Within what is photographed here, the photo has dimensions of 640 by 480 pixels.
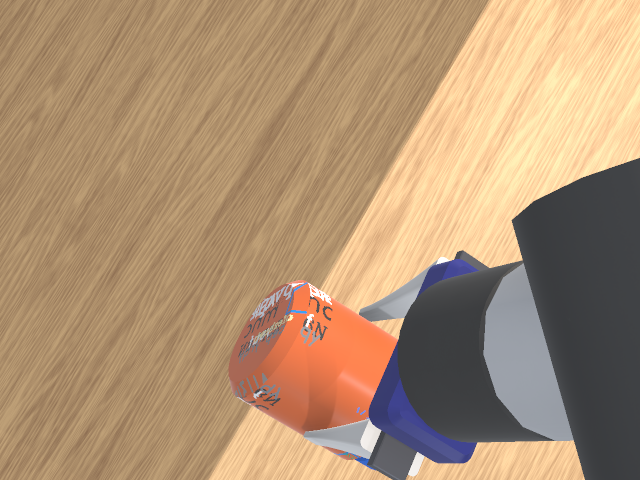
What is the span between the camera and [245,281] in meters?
1.90

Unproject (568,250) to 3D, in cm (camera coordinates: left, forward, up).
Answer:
(-8.3, 39.8, -0.4)

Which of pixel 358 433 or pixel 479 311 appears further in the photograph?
pixel 358 433

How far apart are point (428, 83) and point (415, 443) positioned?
1.49 metres

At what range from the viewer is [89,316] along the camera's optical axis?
189.6 centimetres

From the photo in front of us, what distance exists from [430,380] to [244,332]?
182 mm

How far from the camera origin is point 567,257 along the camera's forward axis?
39.8 centimetres

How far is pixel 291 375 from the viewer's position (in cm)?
60.7

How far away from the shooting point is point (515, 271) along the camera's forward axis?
0.47 meters

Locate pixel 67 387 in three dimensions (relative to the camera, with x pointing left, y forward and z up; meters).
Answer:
(0.396, 1.869, -0.231)

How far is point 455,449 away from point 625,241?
177mm

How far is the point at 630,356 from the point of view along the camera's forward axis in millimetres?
380

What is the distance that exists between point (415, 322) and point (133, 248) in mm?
1448

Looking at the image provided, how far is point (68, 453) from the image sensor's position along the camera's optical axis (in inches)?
72.62

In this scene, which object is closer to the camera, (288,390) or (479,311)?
(479,311)

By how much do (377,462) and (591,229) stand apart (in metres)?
0.19

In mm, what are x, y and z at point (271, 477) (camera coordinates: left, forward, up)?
(39, 970, -193)

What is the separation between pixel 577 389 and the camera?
0.40m

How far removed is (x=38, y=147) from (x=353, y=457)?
1436mm

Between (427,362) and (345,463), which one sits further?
(345,463)

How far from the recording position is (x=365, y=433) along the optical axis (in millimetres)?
545

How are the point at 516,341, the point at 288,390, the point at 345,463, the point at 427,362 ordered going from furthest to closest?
the point at 345,463
the point at 288,390
the point at 427,362
the point at 516,341

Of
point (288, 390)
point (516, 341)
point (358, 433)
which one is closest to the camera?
point (516, 341)
